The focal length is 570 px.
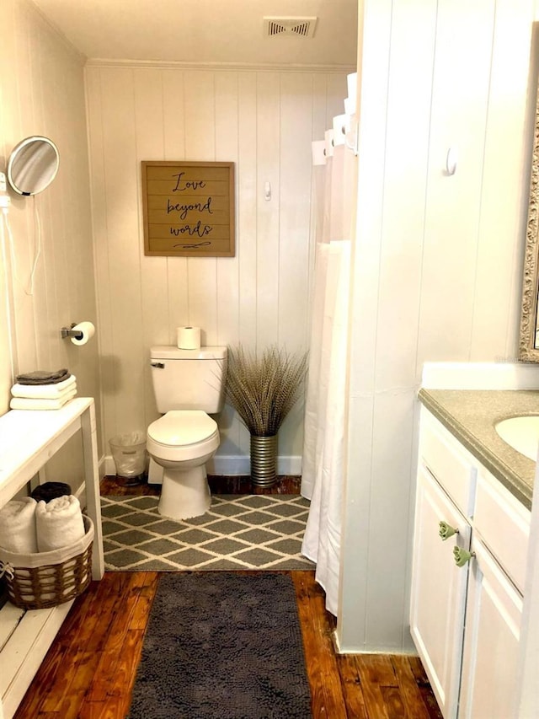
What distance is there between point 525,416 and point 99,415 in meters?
2.49

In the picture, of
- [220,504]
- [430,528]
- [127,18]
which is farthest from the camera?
[220,504]

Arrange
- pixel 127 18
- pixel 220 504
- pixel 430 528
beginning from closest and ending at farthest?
pixel 430 528 < pixel 127 18 < pixel 220 504

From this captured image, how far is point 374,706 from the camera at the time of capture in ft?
5.58

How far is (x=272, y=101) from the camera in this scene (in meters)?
3.05

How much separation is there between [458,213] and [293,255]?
5.16ft

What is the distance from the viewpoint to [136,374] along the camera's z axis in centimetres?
332

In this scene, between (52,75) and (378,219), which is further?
(52,75)

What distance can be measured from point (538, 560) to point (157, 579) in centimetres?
200

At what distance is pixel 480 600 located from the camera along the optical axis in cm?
128

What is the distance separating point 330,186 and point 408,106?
849mm

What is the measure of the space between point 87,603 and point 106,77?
8.41 ft

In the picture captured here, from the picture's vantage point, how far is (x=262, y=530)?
108 inches

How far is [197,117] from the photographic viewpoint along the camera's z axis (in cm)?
306

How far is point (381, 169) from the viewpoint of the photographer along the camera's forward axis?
1683 mm

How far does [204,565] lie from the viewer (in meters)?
2.45

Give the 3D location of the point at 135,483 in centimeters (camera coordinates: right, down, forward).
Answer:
(-78, 72, 331)

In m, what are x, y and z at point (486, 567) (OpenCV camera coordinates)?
(0.47, 0.46, 1.24)

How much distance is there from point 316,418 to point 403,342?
1192 mm

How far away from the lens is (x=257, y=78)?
302cm

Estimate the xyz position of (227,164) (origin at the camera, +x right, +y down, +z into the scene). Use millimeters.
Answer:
(-227, -1058, 3086)

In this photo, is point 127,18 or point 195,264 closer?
point 127,18

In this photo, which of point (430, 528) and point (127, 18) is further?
point (127, 18)
